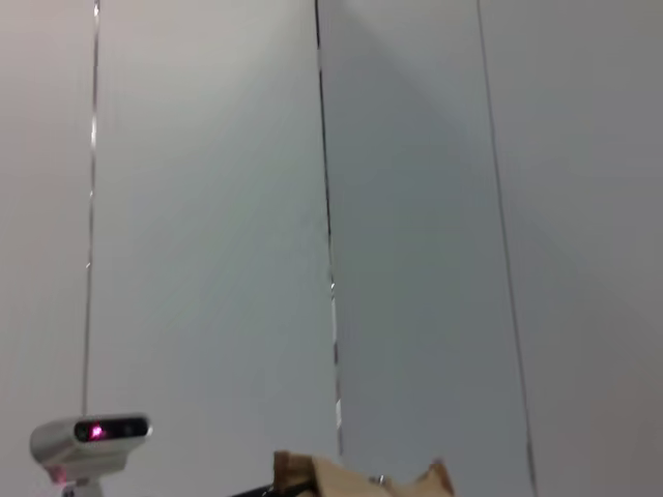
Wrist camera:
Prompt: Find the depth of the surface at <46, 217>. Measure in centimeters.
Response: About 85.8 cm from the camera.

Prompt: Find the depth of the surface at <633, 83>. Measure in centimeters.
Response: About 62.4 cm from the camera.

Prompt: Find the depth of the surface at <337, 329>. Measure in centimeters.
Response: About 104.8 cm from the camera.

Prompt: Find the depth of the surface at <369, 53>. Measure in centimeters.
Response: About 102.7 cm from the camera.

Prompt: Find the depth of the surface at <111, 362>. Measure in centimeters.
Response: About 85.8 cm from the camera.

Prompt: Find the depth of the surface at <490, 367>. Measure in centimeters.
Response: About 76.3 cm from the camera.

